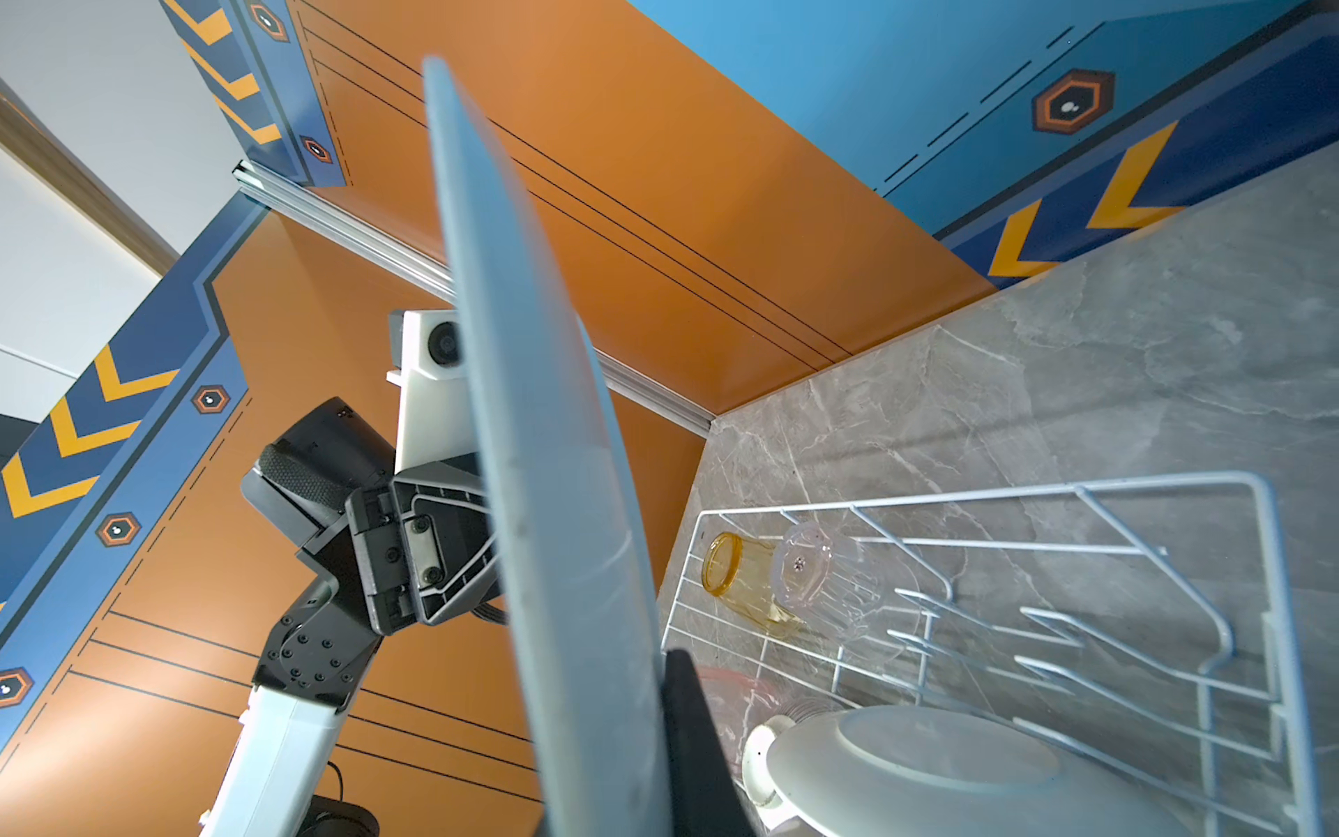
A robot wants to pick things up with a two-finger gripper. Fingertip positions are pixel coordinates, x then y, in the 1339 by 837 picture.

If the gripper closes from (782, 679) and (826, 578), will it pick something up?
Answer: No

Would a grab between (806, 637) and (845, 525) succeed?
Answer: Yes

